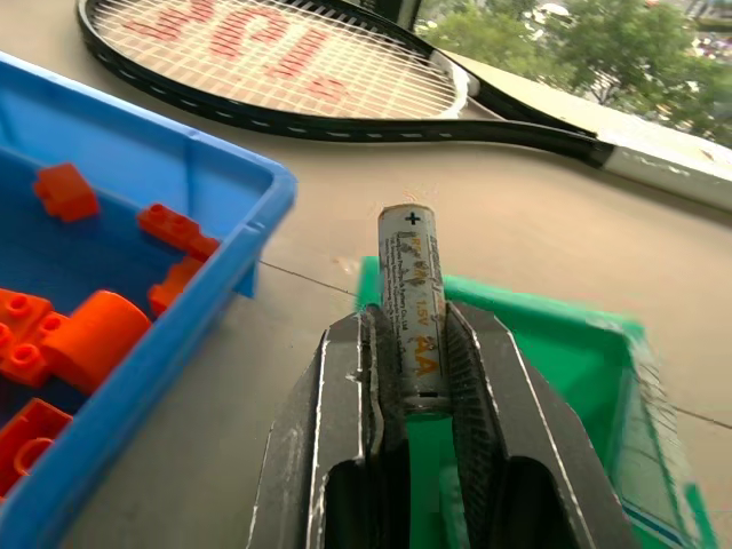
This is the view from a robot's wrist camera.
How much distance separates the camera from pixel column 593, row 356? Answer: 177 mm
So is pixel column 410, row 128 further from the camera than 190 mm, would you say? Answer: Yes
What's the camera depth reading for pixel column 98, row 197? Answer: 252 mm
How far off is pixel column 47, row 74 from whoever took this picture? Answer: 218 mm
Can you tell me which is farther away, pixel column 460, row 332 or pixel column 220, row 88? Answer: Pixel column 220, row 88
